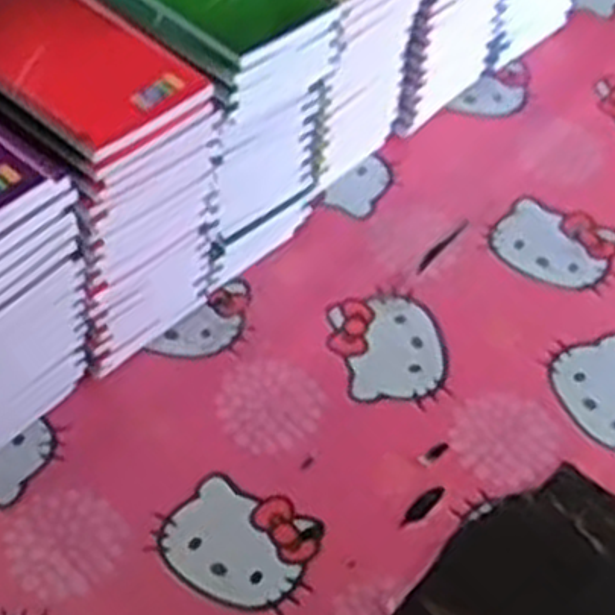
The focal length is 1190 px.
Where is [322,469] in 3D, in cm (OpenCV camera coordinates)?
(0.9, 9.4, 67.9)

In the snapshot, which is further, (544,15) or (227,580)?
(544,15)

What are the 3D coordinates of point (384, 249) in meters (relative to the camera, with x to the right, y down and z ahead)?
(0.051, -0.038, 0.806)

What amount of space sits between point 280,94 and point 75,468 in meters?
0.246

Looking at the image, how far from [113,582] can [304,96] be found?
0.311m

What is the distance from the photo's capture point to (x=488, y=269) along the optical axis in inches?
31.84

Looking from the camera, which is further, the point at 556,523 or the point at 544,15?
the point at 544,15

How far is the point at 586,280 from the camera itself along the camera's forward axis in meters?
0.810

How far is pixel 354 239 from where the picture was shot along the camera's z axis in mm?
816

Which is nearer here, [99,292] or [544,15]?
[99,292]

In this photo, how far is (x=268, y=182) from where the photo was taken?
73.8 cm

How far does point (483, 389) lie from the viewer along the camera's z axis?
0.739 m

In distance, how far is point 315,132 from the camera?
0.764 meters

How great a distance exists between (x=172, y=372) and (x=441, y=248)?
0.210 m

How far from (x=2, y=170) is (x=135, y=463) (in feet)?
0.644

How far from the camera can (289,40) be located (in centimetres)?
67.9

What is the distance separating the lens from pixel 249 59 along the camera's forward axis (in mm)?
657

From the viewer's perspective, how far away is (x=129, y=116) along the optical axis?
59.5cm

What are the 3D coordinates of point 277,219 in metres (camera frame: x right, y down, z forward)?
(-0.021, -0.057, 0.787)

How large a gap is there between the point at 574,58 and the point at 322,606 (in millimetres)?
525

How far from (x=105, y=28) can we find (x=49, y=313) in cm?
15.5
